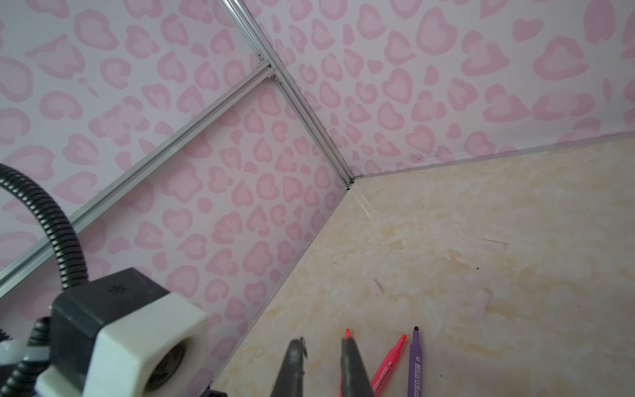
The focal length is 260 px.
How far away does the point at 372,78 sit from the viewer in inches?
24.08

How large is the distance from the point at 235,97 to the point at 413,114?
1.416 ft

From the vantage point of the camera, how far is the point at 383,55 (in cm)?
56.2

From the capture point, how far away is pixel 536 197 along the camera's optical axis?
0.401 metres

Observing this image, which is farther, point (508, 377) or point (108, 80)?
point (108, 80)

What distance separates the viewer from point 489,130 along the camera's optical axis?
52.9 centimetres

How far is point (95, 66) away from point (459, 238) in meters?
0.754

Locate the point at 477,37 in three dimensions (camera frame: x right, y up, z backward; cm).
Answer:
(26.8, 25.0, -44.5)

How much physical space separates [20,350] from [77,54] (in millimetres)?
629

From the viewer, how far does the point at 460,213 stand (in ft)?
1.546

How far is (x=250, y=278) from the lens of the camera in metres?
0.704

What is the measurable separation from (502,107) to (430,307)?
370mm

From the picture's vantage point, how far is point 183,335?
3.70 inches

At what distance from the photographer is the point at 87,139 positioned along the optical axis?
52.4 centimetres

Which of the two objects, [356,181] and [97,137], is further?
[356,181]

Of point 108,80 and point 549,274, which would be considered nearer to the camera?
point 549,274

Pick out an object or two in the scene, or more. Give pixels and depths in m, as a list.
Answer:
- pink-red pen (388, 366): 0.344 m
- faint loose cap (478, 307): 0.338 m

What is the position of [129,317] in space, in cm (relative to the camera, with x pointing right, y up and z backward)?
(-6.6, -3.9, -9.2)
